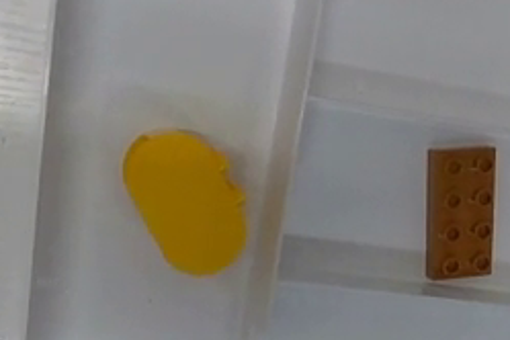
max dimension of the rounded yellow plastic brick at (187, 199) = 0.063 m.
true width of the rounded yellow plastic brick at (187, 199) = 0.038 m.
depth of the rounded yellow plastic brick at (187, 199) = 0.335 m.
